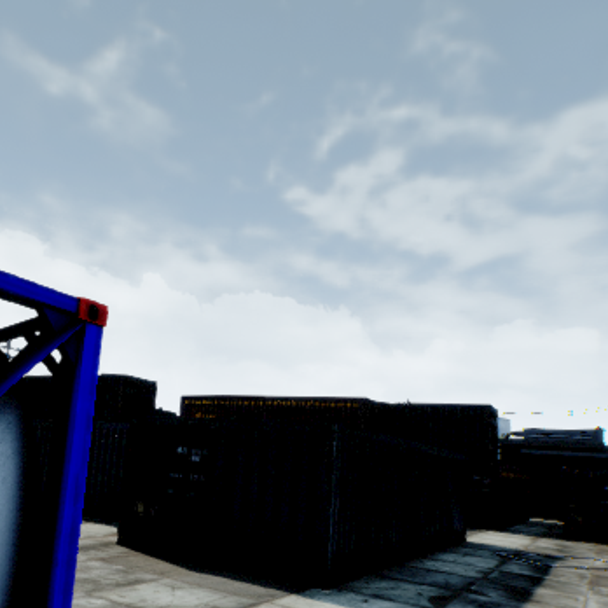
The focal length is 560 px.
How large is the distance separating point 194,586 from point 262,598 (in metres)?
1.20

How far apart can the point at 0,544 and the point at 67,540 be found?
36cm

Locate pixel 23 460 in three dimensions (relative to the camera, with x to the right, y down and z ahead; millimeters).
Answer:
(-1576, 881, 2840)

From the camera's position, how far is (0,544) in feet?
8.48

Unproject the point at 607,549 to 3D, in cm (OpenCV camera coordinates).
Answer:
(1117, 943, 2203)

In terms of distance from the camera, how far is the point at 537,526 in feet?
100

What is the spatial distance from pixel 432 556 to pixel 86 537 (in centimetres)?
930

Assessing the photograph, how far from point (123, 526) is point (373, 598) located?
5899 millimetres

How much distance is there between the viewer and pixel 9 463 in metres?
2.72

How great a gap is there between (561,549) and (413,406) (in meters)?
11.7

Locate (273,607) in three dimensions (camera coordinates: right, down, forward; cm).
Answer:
(-47, 463, 796)

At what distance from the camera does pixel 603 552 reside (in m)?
20.6

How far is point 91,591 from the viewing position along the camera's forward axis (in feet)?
24.8

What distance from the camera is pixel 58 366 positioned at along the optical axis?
10.6 feet

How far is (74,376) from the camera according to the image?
307cm

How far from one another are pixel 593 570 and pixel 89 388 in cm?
1703

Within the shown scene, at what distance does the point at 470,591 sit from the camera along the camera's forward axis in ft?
35.9

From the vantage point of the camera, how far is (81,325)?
3.11 m
